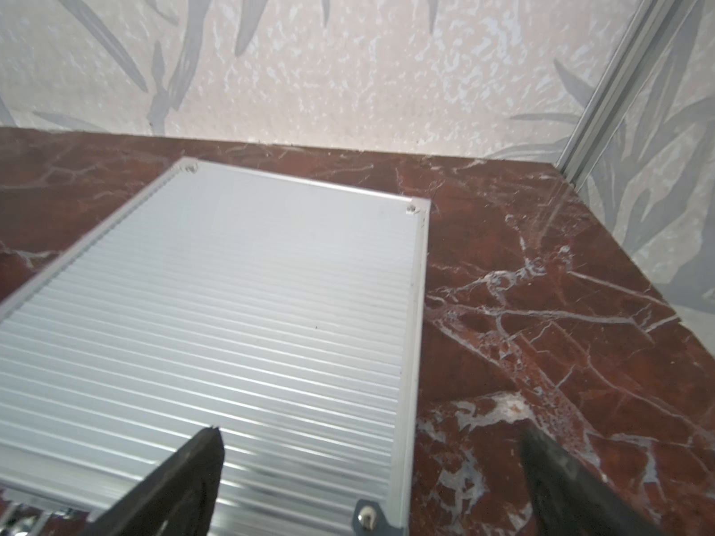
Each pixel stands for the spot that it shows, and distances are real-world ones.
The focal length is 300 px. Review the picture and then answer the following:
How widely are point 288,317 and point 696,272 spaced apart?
0.394 m

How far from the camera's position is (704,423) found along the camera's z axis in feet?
0.627

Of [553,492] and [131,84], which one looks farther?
[131,84]

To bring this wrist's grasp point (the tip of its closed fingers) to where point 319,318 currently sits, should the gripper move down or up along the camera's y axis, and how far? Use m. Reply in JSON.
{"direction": "up", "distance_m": 0.027}

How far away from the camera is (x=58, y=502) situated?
0.107 meters

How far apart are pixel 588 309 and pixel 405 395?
215 millimetres

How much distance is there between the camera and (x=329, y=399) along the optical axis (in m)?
0.131

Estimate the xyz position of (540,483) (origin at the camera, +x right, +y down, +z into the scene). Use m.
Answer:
(0.051, 0.057, 0.083)

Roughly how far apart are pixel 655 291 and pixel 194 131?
575mm

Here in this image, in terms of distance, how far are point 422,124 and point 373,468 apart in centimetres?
42.1

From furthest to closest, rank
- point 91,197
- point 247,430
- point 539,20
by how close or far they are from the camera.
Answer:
point 539,20 > point 91,197 > point 247,430

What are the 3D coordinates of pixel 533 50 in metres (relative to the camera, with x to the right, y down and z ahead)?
(0.220, -0.252, 0.369)

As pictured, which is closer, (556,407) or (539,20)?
(556,407)

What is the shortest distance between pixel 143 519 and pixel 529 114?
0.519 meters

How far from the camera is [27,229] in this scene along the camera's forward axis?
283 mm

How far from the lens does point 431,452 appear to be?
173mm

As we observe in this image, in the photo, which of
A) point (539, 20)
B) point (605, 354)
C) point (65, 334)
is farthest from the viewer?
point (539, 20)

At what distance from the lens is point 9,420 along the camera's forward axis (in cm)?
12.0

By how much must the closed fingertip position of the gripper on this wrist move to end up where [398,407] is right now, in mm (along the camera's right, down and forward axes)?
(14, 5, 34)

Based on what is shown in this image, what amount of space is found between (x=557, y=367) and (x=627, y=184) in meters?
0.299

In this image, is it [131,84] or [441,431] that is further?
[131,84]

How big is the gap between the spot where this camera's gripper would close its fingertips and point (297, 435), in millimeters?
40

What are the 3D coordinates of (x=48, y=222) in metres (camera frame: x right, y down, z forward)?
(-0.287, -0.039, 0.290)

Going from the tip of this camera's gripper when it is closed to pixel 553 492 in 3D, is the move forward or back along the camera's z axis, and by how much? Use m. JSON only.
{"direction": "back", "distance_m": 0.018}

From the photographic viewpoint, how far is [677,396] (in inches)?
7.97

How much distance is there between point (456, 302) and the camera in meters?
0.249

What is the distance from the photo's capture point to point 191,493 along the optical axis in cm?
8.1
